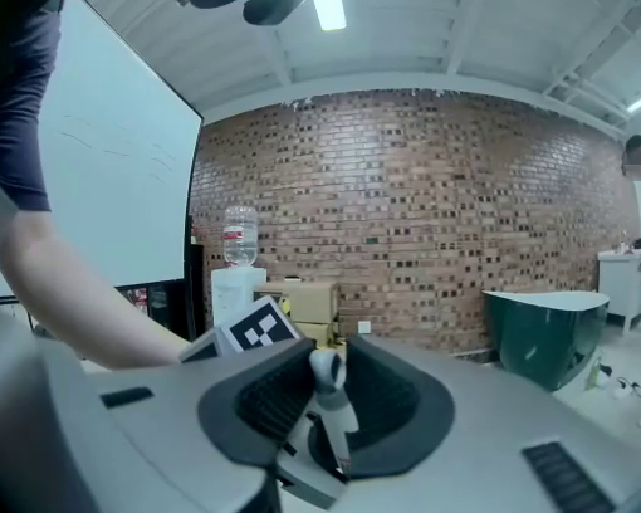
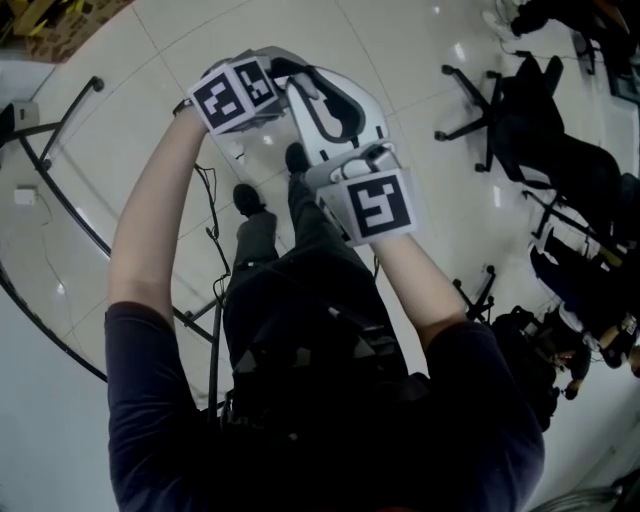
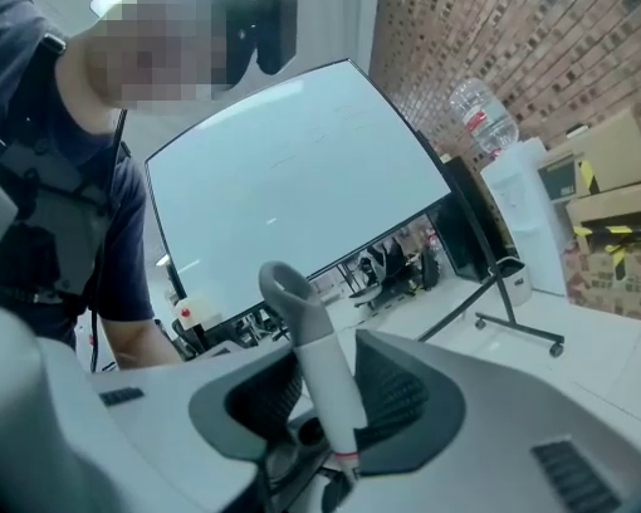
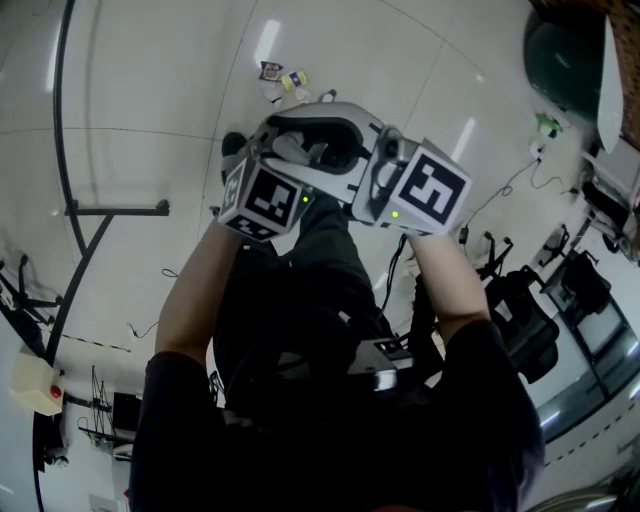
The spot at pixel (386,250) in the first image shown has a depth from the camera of 4.6 ft.
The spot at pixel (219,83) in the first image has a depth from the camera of 5.1 ft.
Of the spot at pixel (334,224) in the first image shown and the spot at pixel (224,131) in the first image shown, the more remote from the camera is the spot at pixel (224,131) in the first image shown.
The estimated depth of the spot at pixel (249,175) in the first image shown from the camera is 5.4 ft.
